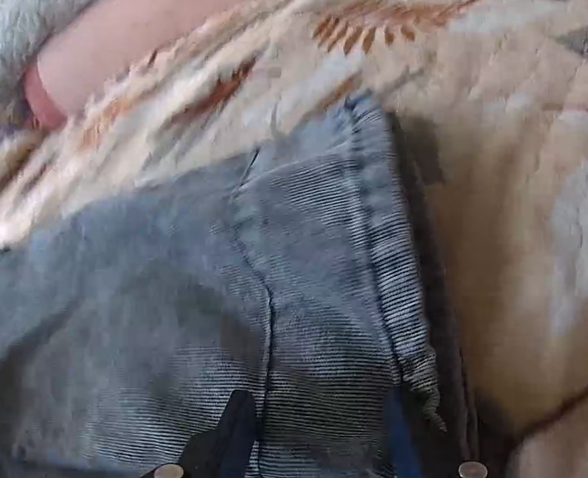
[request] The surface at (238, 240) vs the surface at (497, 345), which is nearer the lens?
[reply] the surface at (497, 345)
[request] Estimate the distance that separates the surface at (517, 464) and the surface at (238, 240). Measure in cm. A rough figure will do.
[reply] around 13 centimetres
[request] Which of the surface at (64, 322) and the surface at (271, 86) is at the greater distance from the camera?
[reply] the surface at (271, 86)
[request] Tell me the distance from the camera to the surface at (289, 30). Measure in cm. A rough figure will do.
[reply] around 35 centimetres
